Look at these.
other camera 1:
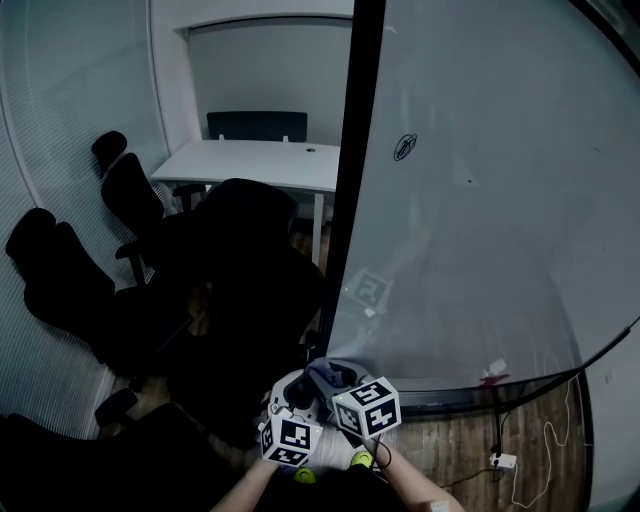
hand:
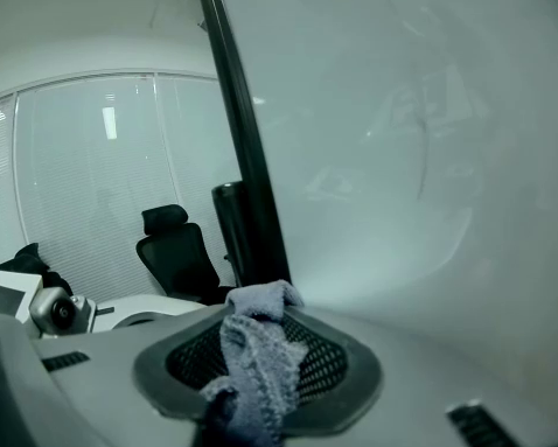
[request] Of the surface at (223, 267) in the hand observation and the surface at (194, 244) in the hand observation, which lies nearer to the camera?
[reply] surface at (194, 244) in the hand observation
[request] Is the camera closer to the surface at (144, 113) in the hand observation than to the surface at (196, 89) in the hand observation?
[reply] Yep
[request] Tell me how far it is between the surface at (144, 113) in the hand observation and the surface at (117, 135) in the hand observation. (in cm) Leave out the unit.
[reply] 27.3
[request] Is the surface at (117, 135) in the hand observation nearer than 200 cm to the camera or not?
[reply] Yep
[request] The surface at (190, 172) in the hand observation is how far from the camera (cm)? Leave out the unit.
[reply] 125.8
